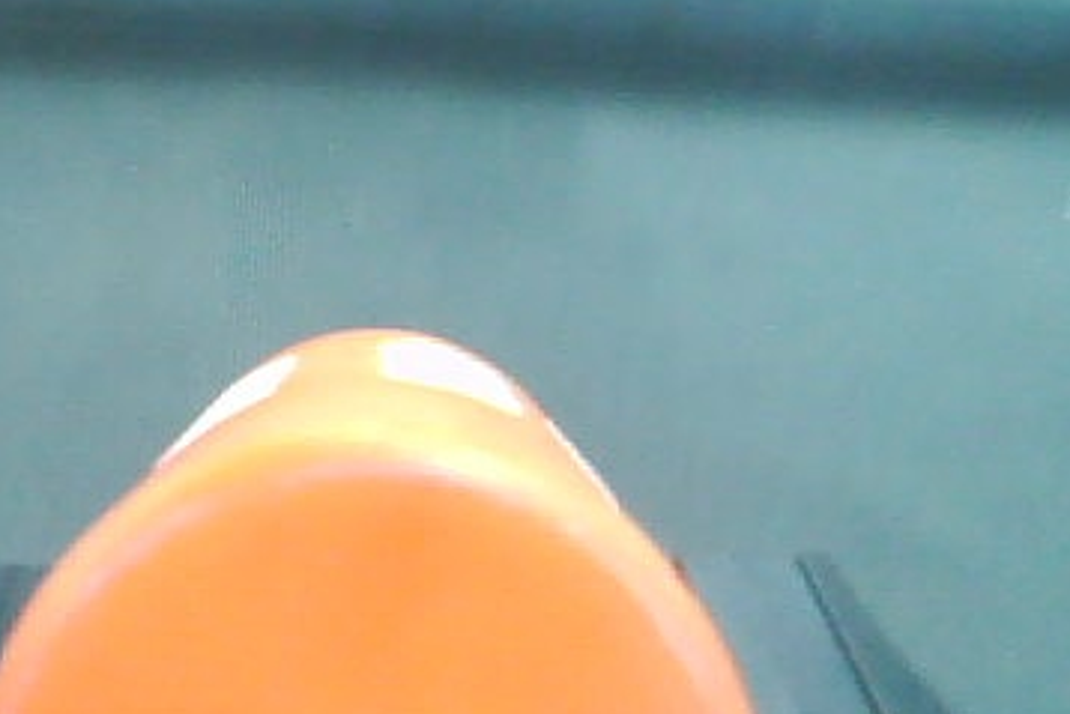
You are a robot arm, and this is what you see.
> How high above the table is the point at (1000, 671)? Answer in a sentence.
It's 0.0 cm up.
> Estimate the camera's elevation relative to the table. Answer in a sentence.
The camera is at 36.3 cm.
